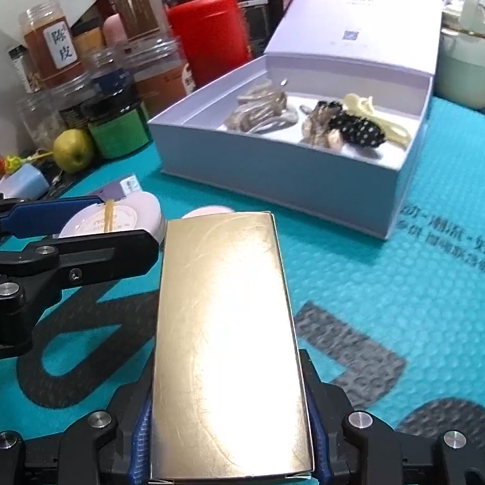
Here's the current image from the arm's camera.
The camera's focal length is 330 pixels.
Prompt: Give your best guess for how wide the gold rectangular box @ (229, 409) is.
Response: 4.2 cm

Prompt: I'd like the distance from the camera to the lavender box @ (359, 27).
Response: 30.7 cm

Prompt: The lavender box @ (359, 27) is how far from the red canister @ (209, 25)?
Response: 19.1 cm

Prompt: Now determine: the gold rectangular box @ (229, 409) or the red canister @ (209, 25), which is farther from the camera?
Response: The red canister

